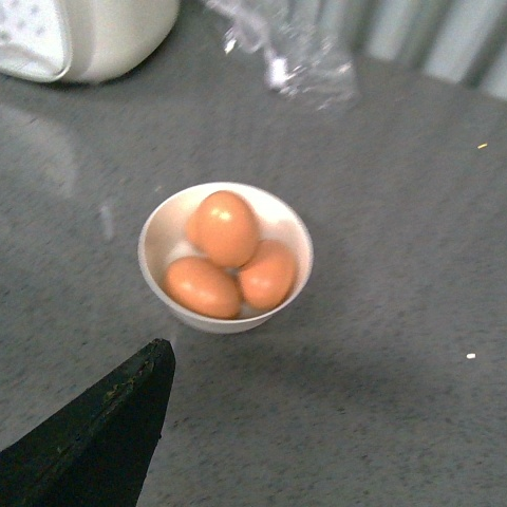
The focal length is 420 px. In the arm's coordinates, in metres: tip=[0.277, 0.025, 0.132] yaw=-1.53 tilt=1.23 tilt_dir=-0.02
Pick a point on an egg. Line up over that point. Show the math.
Egg: at (194, 284)
Where the gripper would land: (249, 503)
Error right in the picture ~ -0.053 m
Error up in the picture ~ 0.117 m
Picture right, in the arm's axes = (cos(yaw), sin(yaw)) = (cos(-1.53), sin(-1.53)) = (0.041, -0.999)
Picture up, in the arm's axes = (-sin(yaw), cos(yaw)) = (0.999, 0.041)
Move = error right * picture right + error up * picture up = -0.053 * (0.041, -0.999) + 0.117 * (0.999, 0.041) = (0.115, 0.058) m
Target = tip + move = (0.277, 0.025) + (0.115, 0.058) = (0.392, 0.083) m
Length of the move = sqrt(0.115**2 + 0.058**2) = 0.129 m
Lined up before the move (within 0.02 m)? 0.129 >= 0.02, so no
